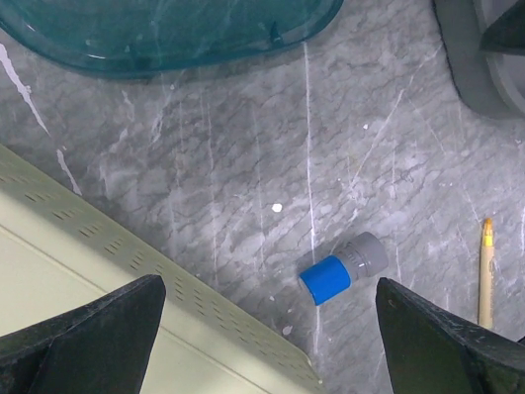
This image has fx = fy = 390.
**Question:** If a wiper moved leftward across the whole photo, which would it pass later, the pencil located at (484, 272) or the blue-capped vial located at (343, 268)?
(1) the pencil
(2) the blue-capped vial
**Answer:** 2

**Question:** After rotating the frame by 180°, which direction from the pencil located at (484, 272), right or left, would you look to find the blue-capped vial located at (343, 268)?
(1) left
(2) right
**Answer:** 2

